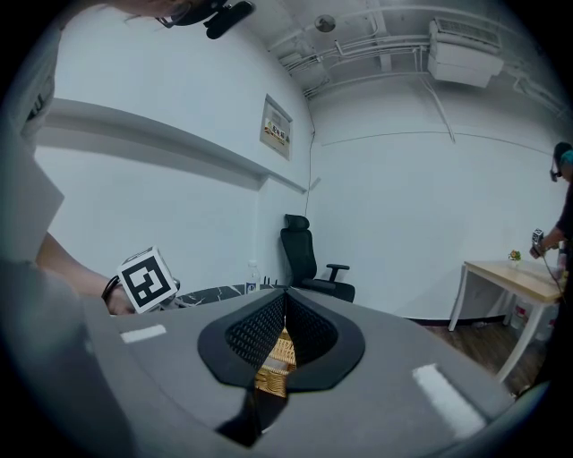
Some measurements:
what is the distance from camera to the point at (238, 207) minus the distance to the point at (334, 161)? about -20 inches
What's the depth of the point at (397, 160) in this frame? about 44 inches
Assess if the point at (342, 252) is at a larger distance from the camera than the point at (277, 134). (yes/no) yes
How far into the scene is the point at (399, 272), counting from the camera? about 42 inches
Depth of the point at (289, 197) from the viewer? about 54 inches
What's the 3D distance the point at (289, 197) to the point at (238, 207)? about 22 inches
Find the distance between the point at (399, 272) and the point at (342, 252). about 25 inches
